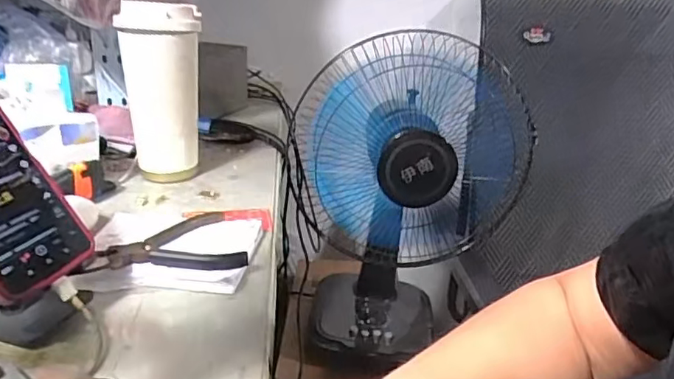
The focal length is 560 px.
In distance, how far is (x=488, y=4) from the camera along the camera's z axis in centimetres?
114.6

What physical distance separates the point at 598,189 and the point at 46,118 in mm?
1008

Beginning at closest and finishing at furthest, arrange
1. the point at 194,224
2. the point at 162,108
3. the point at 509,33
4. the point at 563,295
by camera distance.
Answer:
the point at 563,295 < the point at 194,224 < the point at 162,108 < the point at 509,33

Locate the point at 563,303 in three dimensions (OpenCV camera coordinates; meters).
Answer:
(0.141, 0.071, 0.349)

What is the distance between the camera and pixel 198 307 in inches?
16.84

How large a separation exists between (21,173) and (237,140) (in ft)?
1.257

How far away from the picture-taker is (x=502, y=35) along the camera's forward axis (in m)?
1.103

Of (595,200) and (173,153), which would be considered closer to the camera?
(173,153)

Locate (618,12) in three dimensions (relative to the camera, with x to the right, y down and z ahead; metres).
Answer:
(0.572, -0.359, 1.139)

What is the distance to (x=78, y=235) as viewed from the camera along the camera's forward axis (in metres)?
0.403

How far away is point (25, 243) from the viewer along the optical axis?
371 mm

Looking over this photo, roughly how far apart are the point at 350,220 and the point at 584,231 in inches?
23.93

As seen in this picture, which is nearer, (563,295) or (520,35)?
(563,295)

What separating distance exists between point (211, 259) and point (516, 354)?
0.823 feet

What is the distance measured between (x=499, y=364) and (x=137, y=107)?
48.1 cm

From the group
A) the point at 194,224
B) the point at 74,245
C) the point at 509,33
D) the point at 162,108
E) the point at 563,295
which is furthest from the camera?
the point at 509,33

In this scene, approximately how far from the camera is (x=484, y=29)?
1144 mm

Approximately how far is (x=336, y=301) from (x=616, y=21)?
2.601 feet

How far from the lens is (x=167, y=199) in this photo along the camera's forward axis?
0.600m

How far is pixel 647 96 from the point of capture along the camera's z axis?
112.2cm

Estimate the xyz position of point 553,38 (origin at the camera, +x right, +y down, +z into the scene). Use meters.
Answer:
(0.431, -0.300, 1.116)

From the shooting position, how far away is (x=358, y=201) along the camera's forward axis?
2.586 feet

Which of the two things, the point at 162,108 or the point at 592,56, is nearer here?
the point at 162,108
